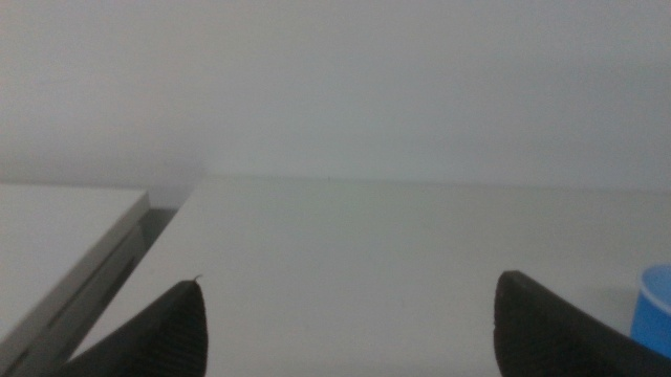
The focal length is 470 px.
Seen from the wrist camera, the cup located at x=651, y=325 is offset from the fingertips by 0.21 m right.
Relative to where the jaws point in the wrist view, the cup located at x=651, y=325 is 0.13 m down.
